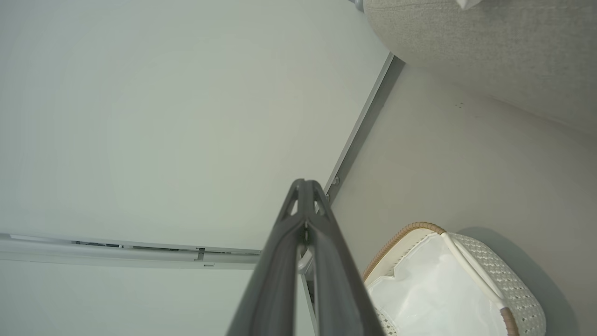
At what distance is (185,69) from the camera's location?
585 mm

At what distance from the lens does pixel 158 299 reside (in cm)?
68.5

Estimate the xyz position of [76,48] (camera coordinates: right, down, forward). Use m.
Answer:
(-0.514, -0.276, 0.508)

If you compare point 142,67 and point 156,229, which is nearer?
point 142,67

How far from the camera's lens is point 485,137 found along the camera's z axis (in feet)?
1.482

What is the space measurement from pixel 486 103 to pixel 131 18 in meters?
0.797

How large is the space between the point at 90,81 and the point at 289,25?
0.516m

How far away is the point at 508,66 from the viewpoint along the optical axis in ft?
0.614

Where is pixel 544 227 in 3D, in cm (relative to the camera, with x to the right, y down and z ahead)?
(38.9, 9.6, 34.3)

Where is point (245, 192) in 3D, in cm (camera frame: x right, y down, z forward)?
(-19.0, 9.3, 83.0)

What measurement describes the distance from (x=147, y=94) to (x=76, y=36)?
183 millimetres

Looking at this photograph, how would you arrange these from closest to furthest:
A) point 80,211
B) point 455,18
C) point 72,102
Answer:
point 455,18, point 72,102, point 80,211

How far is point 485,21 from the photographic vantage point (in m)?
0.176

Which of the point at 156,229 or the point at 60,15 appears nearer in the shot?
the point at 60,15

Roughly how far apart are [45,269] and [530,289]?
1.179m

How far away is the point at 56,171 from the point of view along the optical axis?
65.0cm

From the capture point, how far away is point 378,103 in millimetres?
796

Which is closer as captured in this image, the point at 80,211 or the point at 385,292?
the point at 385,292

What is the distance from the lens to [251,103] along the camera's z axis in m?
0.666

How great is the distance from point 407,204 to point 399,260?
18.8 centimetres

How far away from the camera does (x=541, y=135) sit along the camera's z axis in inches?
14.44

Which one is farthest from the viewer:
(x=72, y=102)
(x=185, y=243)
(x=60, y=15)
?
(x=185, y=243)

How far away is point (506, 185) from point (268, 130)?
0.585 m
